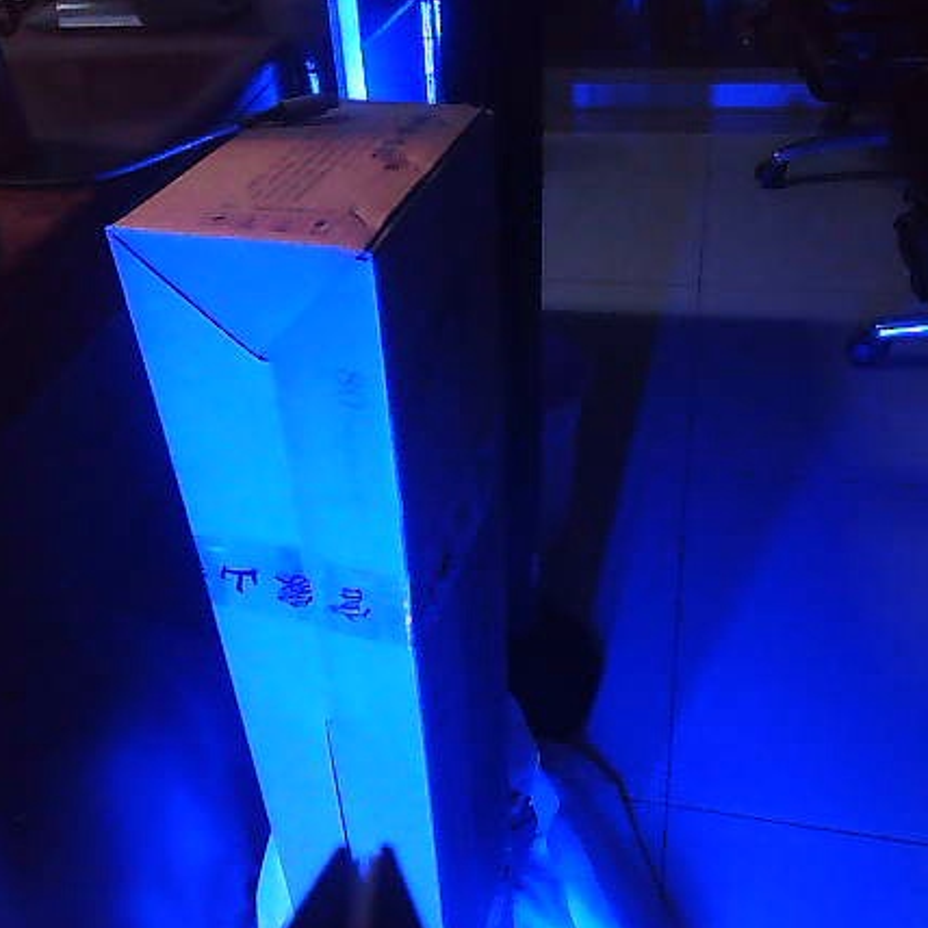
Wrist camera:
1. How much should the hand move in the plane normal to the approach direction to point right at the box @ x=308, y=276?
52 mm left and 47 mm down.
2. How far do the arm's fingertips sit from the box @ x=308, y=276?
Roughly 303 mm.
